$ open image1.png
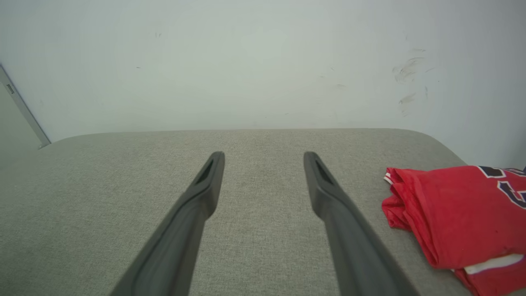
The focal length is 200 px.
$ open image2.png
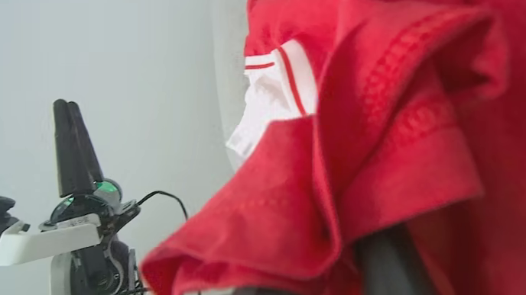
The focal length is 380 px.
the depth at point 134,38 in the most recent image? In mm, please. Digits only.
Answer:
1063
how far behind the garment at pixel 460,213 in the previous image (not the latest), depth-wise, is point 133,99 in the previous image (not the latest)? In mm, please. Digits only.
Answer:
493
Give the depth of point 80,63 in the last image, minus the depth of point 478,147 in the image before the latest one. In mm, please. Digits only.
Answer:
353
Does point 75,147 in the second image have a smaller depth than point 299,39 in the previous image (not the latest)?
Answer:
Yes
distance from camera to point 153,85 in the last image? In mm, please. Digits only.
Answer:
1008
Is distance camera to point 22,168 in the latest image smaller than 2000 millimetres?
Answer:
Yes
